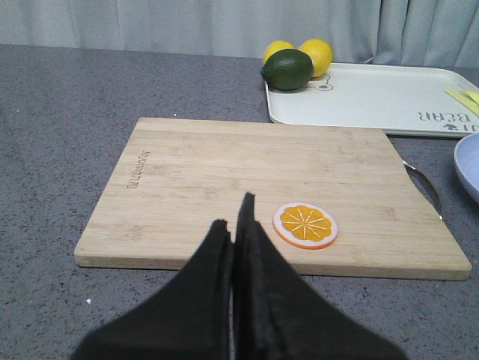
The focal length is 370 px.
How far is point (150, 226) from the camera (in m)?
0.325
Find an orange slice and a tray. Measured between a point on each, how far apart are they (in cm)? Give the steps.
Orange slice: pixel (303, 224), depth ≈ 33.2 cm
Tray: pixel (401, 100), depth ≈ 61.4 cm
Offset in the image plane ≈ 26.4 cm
Depth offset = 61.4 - 33.2 = 28.2 cm
Straight-line distance = √(offset in the image plane² + depth offset²) = √(26.4² + 28.2²) = 38.6 cm
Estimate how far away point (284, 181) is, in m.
0.391
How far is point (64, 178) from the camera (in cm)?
40.0
